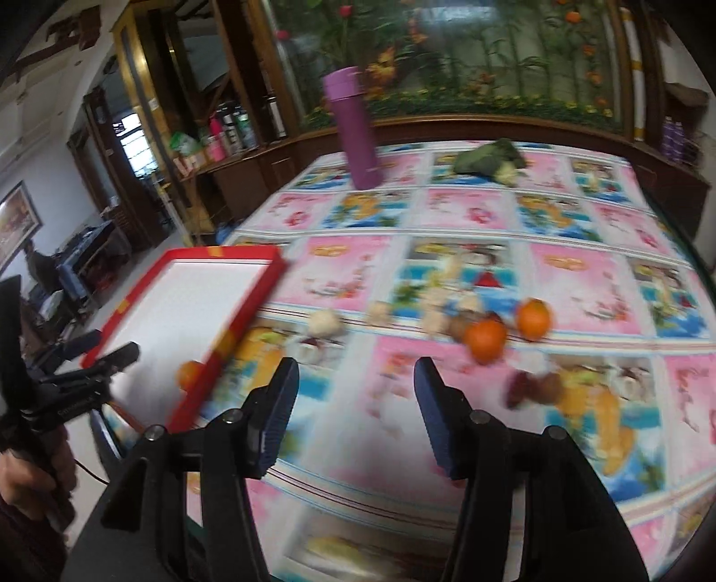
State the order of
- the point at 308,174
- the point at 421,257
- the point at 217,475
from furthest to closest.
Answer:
the point at 308,174 > the point at 421,257 > the point at 217,475

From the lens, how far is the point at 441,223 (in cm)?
34.2

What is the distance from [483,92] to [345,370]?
1355 millimetres

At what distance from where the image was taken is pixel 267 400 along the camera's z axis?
86mm

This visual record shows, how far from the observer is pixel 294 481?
0.157 meters

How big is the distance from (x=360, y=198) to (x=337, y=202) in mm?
42

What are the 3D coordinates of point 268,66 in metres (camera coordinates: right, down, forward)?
(-0.464, -1.239, 1.049)

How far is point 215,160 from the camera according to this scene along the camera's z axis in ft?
5.063

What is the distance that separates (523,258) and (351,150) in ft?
1.086

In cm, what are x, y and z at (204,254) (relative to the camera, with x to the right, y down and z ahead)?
(-23.5, -6.5, 38.2)

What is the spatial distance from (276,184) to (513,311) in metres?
1.549

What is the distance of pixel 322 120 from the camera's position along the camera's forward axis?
1.276 metres

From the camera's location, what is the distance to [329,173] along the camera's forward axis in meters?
0.583

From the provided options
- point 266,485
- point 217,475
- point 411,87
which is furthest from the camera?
point 411,87

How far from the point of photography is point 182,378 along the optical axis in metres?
0.209

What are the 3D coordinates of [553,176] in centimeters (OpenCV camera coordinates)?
(37.3, -22.2, 38.1)

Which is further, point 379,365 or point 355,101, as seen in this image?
point 355,101

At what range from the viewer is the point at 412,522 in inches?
4.81

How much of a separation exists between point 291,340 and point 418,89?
1352 millimetres

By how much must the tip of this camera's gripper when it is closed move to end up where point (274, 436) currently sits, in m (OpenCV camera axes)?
(-0.027, 0.009, -0.051)

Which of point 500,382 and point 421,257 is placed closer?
point 500,382

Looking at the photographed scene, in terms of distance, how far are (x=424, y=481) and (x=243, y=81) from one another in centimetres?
182.8

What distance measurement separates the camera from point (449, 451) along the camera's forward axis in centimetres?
6.7

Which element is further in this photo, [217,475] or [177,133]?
[177,133]

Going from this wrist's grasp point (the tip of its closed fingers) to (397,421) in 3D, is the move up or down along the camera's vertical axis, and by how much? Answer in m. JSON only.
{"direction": "down", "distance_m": 0.052}

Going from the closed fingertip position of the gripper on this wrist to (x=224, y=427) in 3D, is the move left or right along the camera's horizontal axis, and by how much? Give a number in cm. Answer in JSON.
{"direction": "left", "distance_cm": 4.0}

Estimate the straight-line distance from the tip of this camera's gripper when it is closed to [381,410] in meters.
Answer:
0.076
